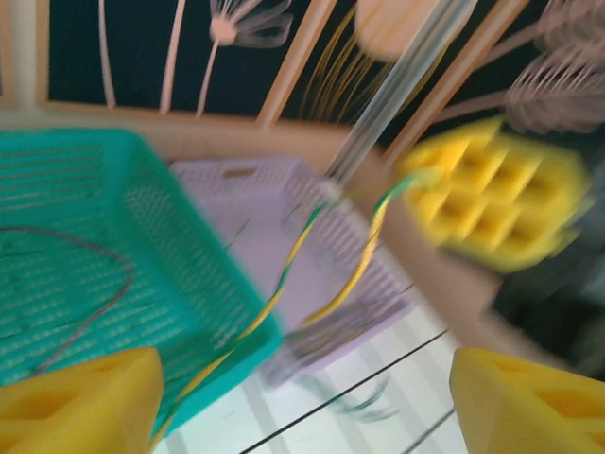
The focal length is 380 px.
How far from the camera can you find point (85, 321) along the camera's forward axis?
407 millimetres

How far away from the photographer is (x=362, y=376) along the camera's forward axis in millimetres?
533

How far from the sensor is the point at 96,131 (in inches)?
18.04

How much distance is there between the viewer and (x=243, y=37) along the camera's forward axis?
514 millimetres

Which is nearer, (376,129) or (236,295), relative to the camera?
(236,295)

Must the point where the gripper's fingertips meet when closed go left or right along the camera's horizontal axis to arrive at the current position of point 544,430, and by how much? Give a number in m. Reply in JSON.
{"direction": "right", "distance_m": 0.038}

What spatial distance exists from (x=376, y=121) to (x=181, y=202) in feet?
1.62

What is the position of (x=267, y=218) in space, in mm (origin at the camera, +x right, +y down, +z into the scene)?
(-57, -18, 659)

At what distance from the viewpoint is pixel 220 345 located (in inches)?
17.31

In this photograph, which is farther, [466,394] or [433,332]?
[433,332]

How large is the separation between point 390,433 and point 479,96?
0.56 m

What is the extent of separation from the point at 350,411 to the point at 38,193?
480 mm

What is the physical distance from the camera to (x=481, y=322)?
681mm

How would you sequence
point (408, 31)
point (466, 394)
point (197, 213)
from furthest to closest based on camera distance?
point (408, 31) > point (197, 213) > point (466, 394)

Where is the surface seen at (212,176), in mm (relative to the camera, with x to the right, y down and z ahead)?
(-137, -82, 581)

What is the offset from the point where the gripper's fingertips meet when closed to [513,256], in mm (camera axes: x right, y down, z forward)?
(74, -24, 38)

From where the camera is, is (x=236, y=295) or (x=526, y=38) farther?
(x=526, y=38)

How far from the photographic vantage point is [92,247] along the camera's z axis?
0.47 meters

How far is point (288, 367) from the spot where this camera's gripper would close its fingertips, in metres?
0.32

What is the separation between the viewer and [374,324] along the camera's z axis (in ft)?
1.68

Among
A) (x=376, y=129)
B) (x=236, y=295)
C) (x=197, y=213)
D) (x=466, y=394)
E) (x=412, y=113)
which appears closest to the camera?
(x=466, y=394)

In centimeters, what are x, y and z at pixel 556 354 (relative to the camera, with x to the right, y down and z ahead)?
(10.2, 5.0, 14.8)

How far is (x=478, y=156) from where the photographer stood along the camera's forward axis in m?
0.14

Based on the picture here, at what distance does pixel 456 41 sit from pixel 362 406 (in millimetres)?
627

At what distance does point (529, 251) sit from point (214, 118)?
548mm

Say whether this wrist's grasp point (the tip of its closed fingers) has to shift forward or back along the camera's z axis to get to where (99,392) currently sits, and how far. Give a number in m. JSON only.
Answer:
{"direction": "back", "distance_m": 0.024}

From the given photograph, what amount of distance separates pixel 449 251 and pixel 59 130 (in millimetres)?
463
